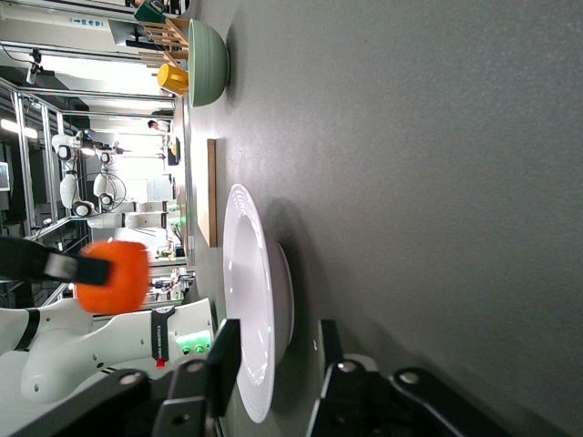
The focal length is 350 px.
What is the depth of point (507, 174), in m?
0.108
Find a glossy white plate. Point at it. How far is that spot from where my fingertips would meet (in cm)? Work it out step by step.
Where the fingertips would meet: pixel (270, 348), depth ~ 16.4 cm
Glossy white plate: pixel (251, 300), depth ~ 38.9 cm
Forward = object depth - fingertip depth = 38.9 - 16.4 = 22.5 cm
Right of the fingertips ~ -3.6 cm
Down from the fingertips ~ 3.0 cm
Distance = sqrt(forward**2 + right**2 + down**2) = sqrt(22.5**2 + (-3.6)**2 + 3.0**2) = 23.0 cm
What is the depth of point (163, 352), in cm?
82.8
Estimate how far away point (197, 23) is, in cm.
52.2
